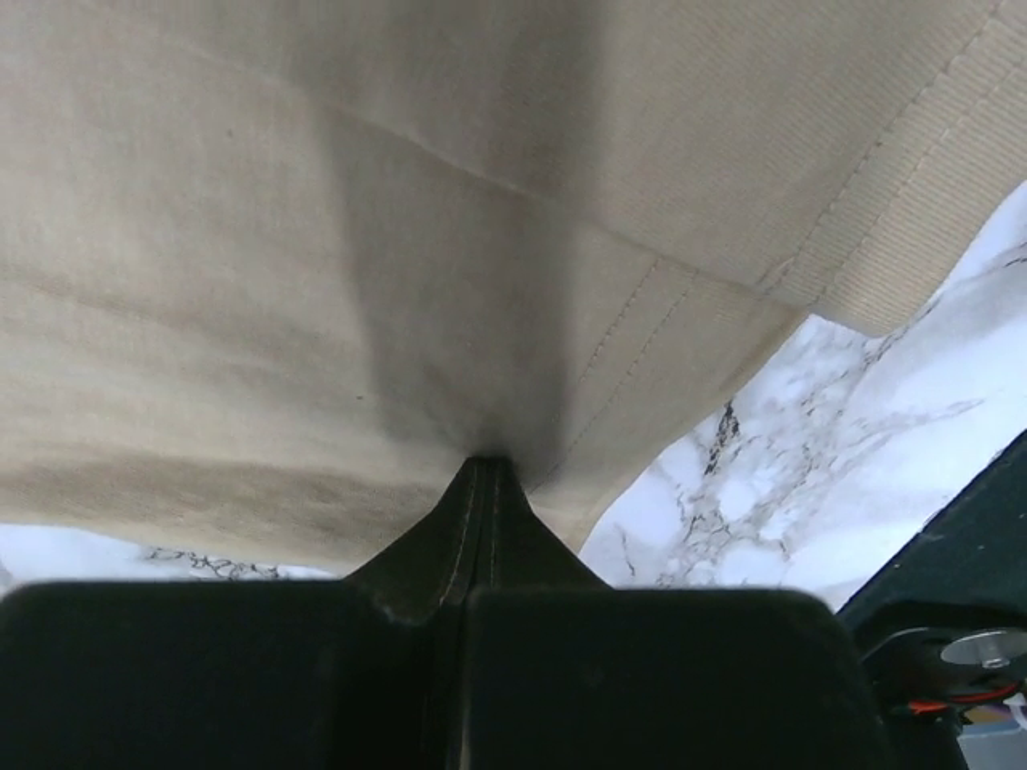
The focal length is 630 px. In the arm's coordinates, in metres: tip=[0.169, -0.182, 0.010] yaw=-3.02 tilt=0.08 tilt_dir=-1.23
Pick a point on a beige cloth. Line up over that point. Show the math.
Beige cloth: pixel (332, 249)
Spot straight below the gripper: (490, 471)
Offset right in the picture ~ -0.023 m
Offset up in the picture ~ 0.063 m
Picture right, in the arm's axes = (cos(yaw), sin(yaw)) = (cos(-3.02), sin(-3.02)) = (-0.993, -0.121)
Picture up, in the arm's axes = (-sin(yaw), cos(yaw)) = (0.121, -0.993)
Move = offset right * picture right + offset up * picture up = -0.023 * (-0.993, -0.121) + 0.063 * (0.121, -0.993) = (0.030, -0.060) m
Goal = tip + move = (0.169, -0.182) + (0.030, -0.060) = (0.199, -0.242) m
Distance to move = sqrt(0.030**2 + (-0.060)**2) = 0.067 m
Lined up before the move (within 0.02 m)? 0.067 >= 0.02, so no
